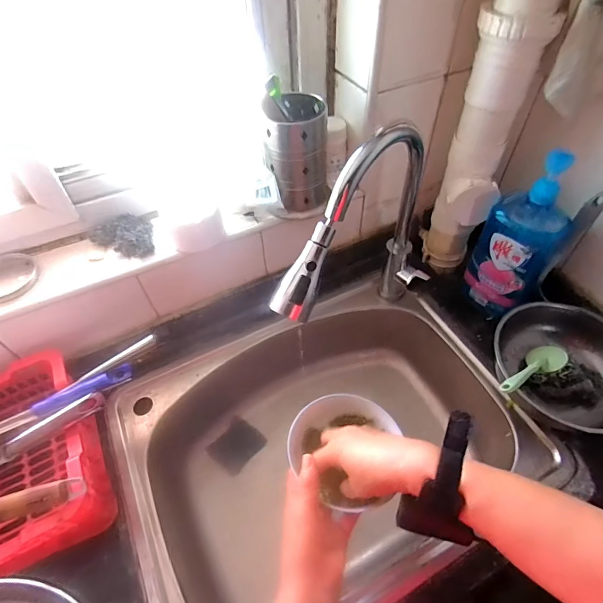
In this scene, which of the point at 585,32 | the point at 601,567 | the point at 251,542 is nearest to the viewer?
the point at 601,567

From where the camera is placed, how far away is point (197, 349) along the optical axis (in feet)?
2.288

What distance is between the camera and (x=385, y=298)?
74.4cm

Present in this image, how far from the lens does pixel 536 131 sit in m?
0.615

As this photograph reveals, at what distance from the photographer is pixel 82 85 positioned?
0.543 m

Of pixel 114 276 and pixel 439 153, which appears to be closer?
pixel 114 276

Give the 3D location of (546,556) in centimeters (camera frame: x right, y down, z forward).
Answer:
(19.2, 19.9, 29.0)

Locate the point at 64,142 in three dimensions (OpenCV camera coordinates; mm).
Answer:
(-328, -220, 550)

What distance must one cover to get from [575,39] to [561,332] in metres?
0.423

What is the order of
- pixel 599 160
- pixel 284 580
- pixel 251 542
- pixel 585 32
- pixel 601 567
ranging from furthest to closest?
1. pixel 251 542
2. pixel 599 160
3. pixel 585 32
4. pixel 284 580
5. pixel 601 567

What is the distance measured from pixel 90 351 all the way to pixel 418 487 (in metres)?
0.542

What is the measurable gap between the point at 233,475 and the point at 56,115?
2.084 ft

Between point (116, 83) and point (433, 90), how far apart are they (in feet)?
1.562

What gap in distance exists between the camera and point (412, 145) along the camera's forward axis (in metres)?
0.503

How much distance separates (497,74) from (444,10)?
0.131 m

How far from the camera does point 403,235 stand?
64.0 cm

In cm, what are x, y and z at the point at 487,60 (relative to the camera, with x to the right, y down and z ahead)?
(24.4, -31.5, 50.3)

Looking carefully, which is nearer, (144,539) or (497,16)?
(497,16)

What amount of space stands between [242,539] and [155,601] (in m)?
0.194

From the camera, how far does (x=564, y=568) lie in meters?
0.283

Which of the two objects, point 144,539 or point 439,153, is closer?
point 144,539

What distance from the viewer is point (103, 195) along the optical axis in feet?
1.925

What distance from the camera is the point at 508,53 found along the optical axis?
0.478 metres
